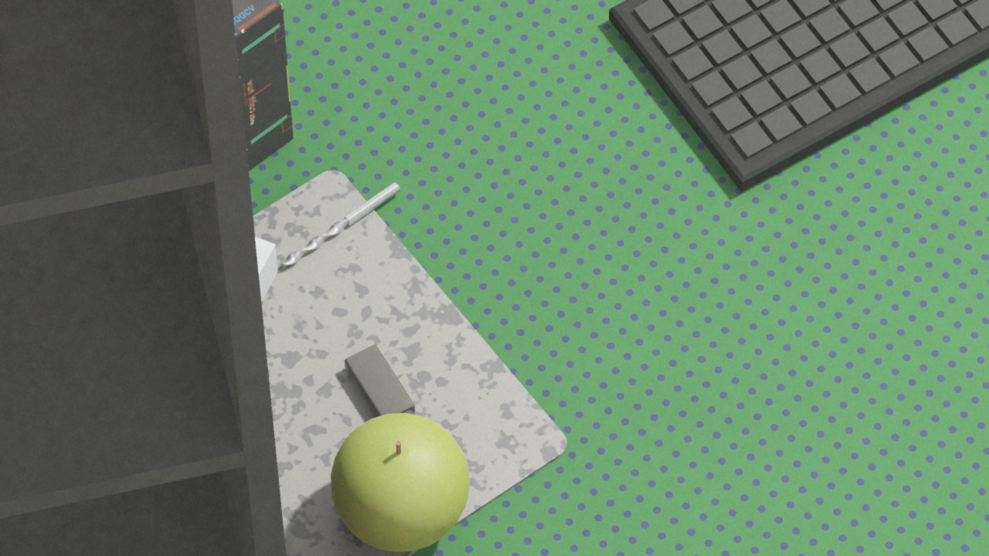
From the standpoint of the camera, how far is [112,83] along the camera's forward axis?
1762 millimetres

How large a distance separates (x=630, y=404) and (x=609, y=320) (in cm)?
5.1

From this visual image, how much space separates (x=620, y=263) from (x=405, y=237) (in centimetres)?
11.5

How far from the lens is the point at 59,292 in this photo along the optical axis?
199.8cm

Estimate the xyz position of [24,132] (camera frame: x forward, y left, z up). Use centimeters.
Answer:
(175.1, 18.8, 5.8)

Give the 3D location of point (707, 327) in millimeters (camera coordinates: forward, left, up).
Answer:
(2290, -111, -26)

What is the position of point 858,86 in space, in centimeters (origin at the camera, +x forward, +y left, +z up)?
(234.8, -19.5, 10.3)

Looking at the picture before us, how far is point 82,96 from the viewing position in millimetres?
1759

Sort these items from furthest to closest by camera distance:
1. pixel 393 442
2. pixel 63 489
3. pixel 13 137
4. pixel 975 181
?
pixel 975 181 → pixel 393 442 → pixel 63 489 → pixel 13 137

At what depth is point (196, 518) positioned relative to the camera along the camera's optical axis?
87.22 inches

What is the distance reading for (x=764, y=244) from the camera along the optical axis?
231.5 cm

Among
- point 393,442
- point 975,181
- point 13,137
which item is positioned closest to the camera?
point 13,137

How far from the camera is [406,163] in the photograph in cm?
234.0

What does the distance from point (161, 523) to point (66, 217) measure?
0.821 feet

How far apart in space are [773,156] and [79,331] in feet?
1.59

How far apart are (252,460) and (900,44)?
0.55 metres

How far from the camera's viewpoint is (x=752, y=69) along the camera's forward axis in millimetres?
2350

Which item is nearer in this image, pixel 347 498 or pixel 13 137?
pixel 13 137

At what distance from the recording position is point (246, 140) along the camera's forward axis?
231.2cm

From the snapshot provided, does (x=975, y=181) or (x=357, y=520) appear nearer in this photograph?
(x=357, y=520)

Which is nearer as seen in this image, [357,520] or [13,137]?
[13,137]

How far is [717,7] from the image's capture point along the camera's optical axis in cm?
236.9

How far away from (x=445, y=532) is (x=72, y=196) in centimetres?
50.3
